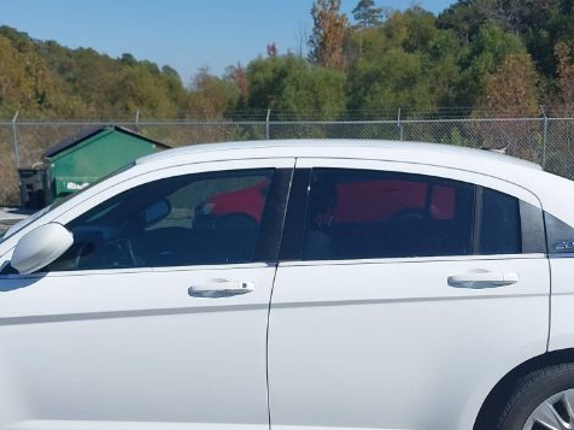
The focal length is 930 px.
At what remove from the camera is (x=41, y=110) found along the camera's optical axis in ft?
118

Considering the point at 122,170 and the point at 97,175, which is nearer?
the point at 122,170

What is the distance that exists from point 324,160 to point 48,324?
1462 millimetres

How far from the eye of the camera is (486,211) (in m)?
4.16

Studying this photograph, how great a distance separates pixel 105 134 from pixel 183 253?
11873mm

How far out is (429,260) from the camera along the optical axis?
4.07 meters

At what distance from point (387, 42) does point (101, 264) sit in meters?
37.9

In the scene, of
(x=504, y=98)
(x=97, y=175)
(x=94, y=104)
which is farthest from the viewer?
(x=94, y=104)

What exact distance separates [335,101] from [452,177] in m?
24.0

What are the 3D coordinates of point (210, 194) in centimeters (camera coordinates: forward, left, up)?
(440, 36, 10)

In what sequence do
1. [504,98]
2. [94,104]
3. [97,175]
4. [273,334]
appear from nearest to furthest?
1. [273,334]
2. [97,175]
3. [504,98]
4. [94,104]

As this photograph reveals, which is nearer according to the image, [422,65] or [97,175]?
[97,175]

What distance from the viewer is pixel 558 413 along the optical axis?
13.3 feet

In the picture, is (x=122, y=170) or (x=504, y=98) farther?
(x=504, y=98)

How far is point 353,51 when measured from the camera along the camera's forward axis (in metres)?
43.6

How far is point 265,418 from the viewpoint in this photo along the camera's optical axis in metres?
4.09

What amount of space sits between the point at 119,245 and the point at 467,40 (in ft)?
118

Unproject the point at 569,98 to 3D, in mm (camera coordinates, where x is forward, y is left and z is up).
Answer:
(25308, -7517, 3094)

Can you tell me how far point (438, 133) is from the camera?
19.6m

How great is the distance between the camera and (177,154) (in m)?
4.47

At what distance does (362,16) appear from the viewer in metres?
53.7

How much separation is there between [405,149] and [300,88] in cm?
2478

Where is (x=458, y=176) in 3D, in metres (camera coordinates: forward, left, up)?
(4.21, -0.77, 0.17)
